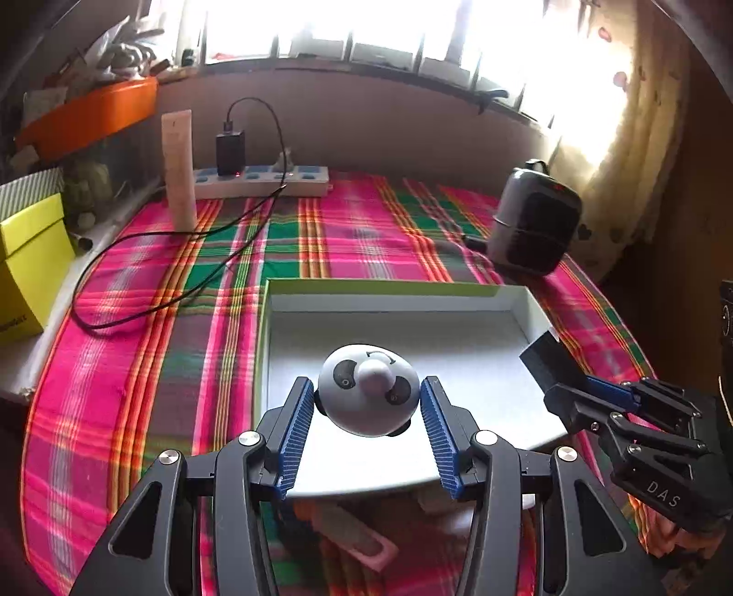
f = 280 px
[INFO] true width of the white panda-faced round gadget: 44mm
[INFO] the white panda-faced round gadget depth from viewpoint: 111mm
